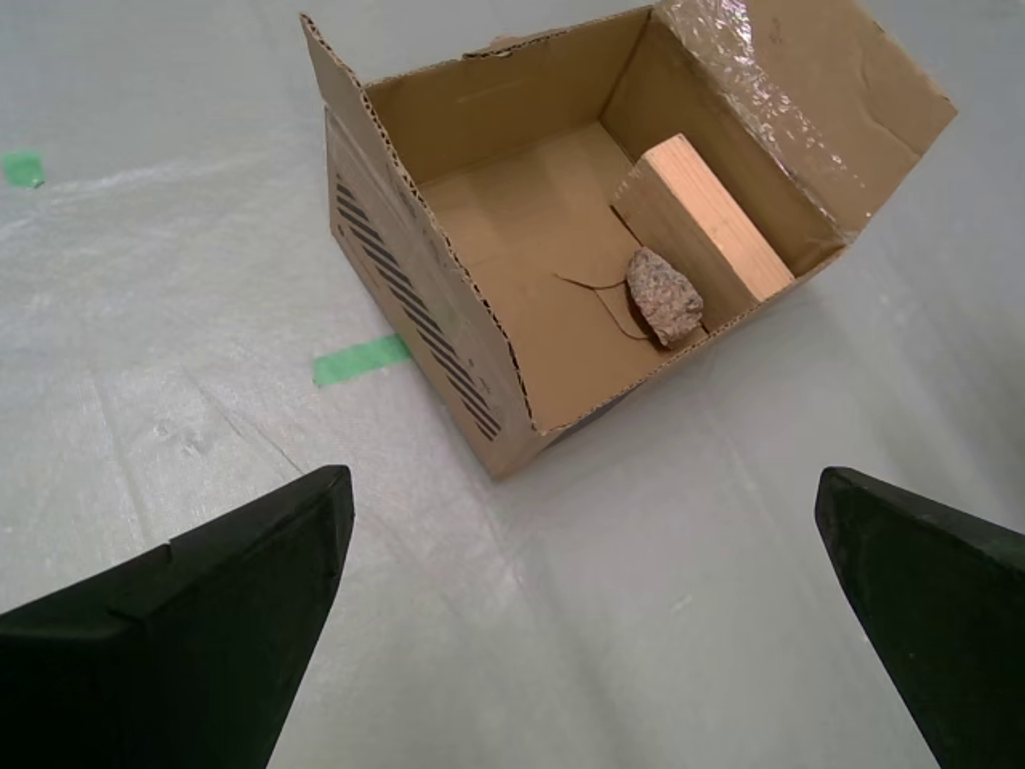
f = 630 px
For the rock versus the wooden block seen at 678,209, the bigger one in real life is the wooden block.
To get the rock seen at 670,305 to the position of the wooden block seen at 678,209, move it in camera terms 0.3 cm right, 6.2 cm up and 1.1 cm back.
